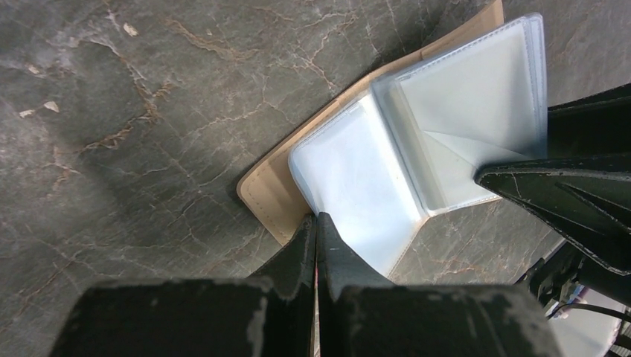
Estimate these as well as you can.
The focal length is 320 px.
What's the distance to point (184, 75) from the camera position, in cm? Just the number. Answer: 11
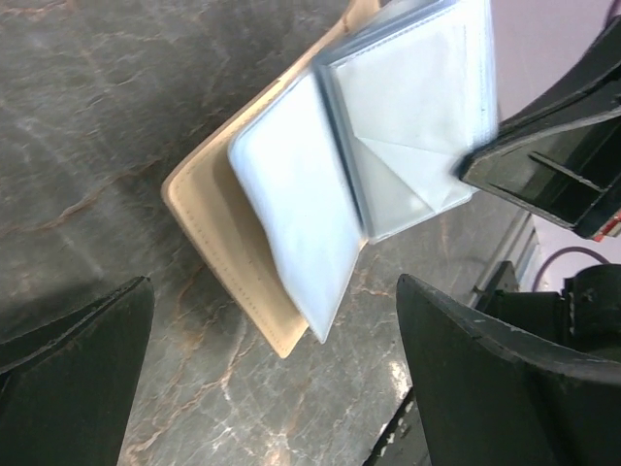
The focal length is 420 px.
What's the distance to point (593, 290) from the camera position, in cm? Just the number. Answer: 40
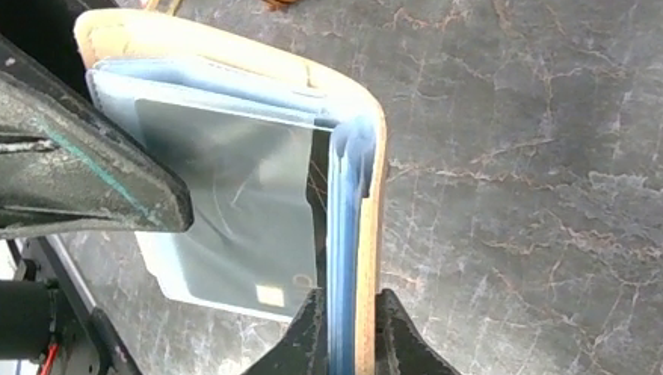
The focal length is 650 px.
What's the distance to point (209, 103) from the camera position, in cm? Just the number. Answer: 15
